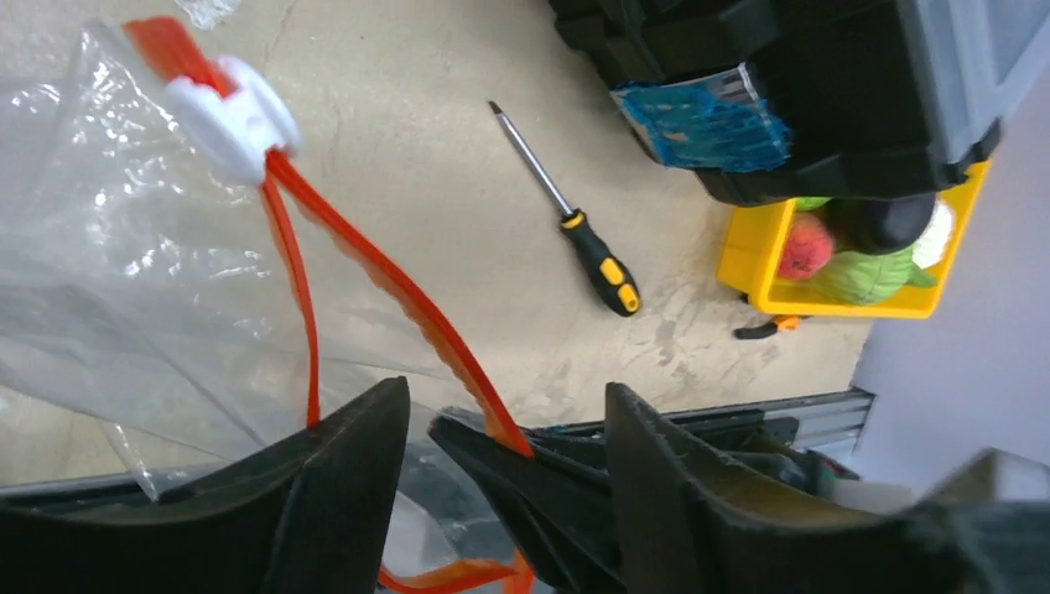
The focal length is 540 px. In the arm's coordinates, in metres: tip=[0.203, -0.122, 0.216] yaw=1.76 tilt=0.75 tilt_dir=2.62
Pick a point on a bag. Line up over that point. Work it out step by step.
Bag: at (176, 284)
Where the gripper would land: (338, 250)
Error right in the picture ≈ -0.083 m
Error up in the picture ≈ -0.010 m
Picture right, in the arm's axes = (cos(yaw), sin(yaw)) = (cos(1.76), sin(1.76)) = (-0.188, 0.982)
Picture up, in the arm's axes = (-sin(yaw), cos(yaw)) = (-0.982, -0.188)
Move = error right * picture right + error up * picture up = -0.083 * (-0.188, 0.982) + (-0.010) * (-0.982, -0.188) = (0.025, -0.080) m
New position = tip + move = (0.203, -0.122) + (0.025, -0.080) = (0.228, -0.202) m
Distance to move = sqrt(0.025^2 + (-0.080)^2) = 0.084 m
Lined up already (within 0.02 m)? 0.084 >= 0.02, so no
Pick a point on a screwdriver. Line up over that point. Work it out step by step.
Screwdriver: at (611, 277)
Where the gripper would land: (338, 250)
Error right in the picture ≈ 0.193 m
Error up in the picture ≈ -0.037 m
Picture right, in the arm's axes = (cos(yaw), sin(yaw)) = (cos(1.76), sin(1.76)) = (-0.188, 0.982)
Picture up, in the arm's axes = (-sin(yaw), cos(yaw)) = (-0.982, -0.188)
Move = error right * picture right + error up * picture up = 0.193 * (-0.188, 0.982) + (-0.037) * (-0.982, -0.188) = (0.000, 0.196) m
New position = tip + move = (0.203, -0.122) + (0.000, 0.196) = (0.203, 0.074) m
Distance to move = sqrt(0.000^2 + 0.196^2) = 0.196 m
Lined up already (within 0.02 m)? 0.196 >= 0.02, so no
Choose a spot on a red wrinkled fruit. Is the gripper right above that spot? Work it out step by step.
Red wrinkled fruit: at (807, 244)
Where the gripper would land: (338, 250)
Error right in the picture ≈ 0.392 m
Error up in the picture ≈ -0.025 m
Picture right, in the arm's axes = (cos(yaw), sin(yaw)) = (cos(1.76), sin(1.76)) = (-0.188, 0.982)
Picture up, in the arm's axes = (-sin(yaw), cos(yaw)) = (-0.982, -0.188)
Move = error right * picture right + error up * picture up = 0.392 * (-0.188, 0.982) + (-0.025) * (-0.982, -0.188) = (-0.049, 0.390) m
New position = tip + move = (0.203, -0.122) + (-0.049, 0.390) = (0.154, 0.268) m
Distance to move = sqrt((-0.049)^2 + 0.390^2) = 0.393 m
Lined up (within 0.02 m)? 0.393 >= 0.02, so no
